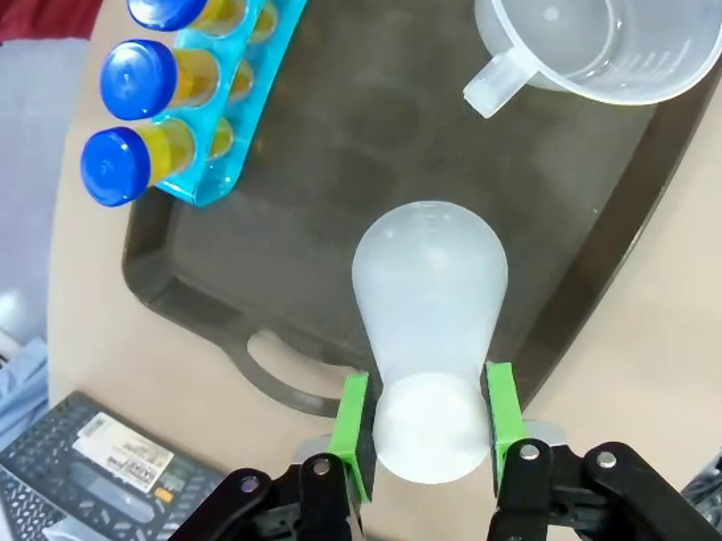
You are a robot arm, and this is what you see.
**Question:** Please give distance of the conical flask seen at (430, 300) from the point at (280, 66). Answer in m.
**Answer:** about 0.170 m

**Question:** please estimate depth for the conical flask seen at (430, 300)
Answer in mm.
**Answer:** about 181 mm

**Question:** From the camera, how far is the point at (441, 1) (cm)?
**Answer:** about 23.5 cm

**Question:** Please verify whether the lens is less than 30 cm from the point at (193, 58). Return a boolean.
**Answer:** true

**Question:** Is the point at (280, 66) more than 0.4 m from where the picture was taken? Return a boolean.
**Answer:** false

